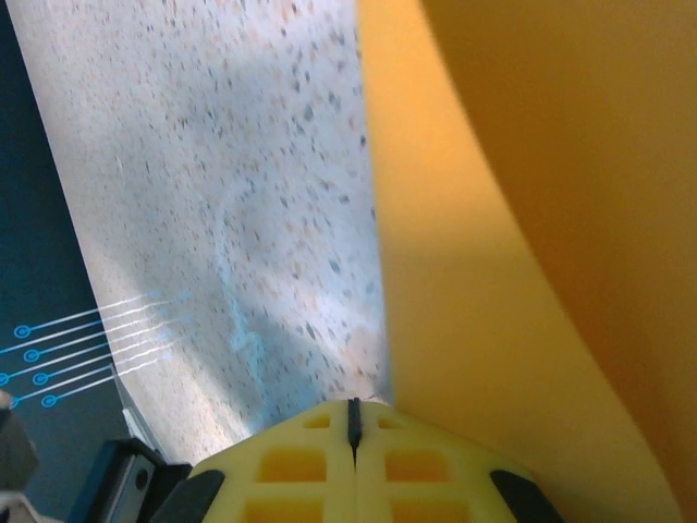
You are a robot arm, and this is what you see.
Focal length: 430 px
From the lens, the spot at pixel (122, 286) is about 36 cm away.
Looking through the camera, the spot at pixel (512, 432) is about 7 cm away.
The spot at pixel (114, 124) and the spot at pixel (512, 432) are 25 cm apart.
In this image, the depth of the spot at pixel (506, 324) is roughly 6 cm.
